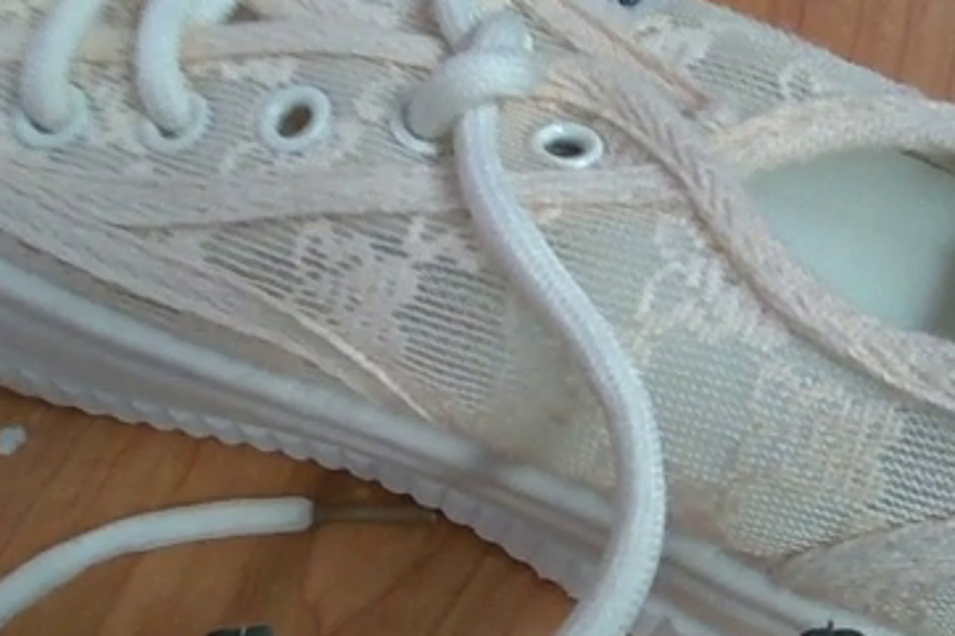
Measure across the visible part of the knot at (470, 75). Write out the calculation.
True size ≈ 1.7 cm
Edges: (404, 110), (530, 44)
Size in pixels = √((530 - 404)² + (110 - 44)²) = 142 px
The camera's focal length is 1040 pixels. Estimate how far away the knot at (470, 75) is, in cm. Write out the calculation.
Distance from the camera = focal length × true size / size in pixels = 1040 × 1.7 / 142 = 12.5 cm
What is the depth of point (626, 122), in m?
0.117
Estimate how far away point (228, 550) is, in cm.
15.5
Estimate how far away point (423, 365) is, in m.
0.112
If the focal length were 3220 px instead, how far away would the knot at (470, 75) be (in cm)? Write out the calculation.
Distance from the camera = focal length × true size / size in pixels = 3220 × 1.7 / 142 = 38.5 cm
